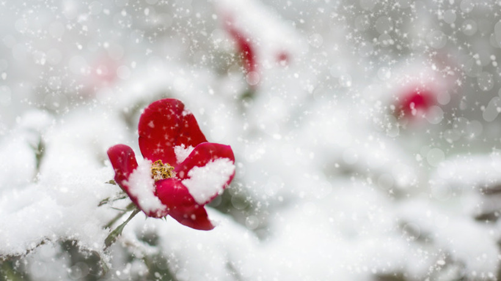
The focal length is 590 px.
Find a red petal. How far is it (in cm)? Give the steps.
Pixel: (167, 130)
Edges: (141, 151), (190, 112)
Span in the image = √((190 − 141)² + (151 − 112)²) = 63 px
Physical span ≈ 3.1 cm
Distance from the camera = focal length × physical span / span in the image = 590 × 3.1 / 63 = 29.0 cm
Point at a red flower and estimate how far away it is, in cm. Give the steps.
Pixel: (173, 166)
Edges: (143, 112), (211, 228)
Span in the image = √((211 − 143)² + (228 − 112)²) = 134 px
Physical span ≈ 6.3 cm
Distance from the camera = focal length × physical span / span in the image = 590 × 6.3 / 134 = 27.7 cm
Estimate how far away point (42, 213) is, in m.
0.32
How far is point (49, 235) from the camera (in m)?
0.31
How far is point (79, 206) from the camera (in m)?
0.32
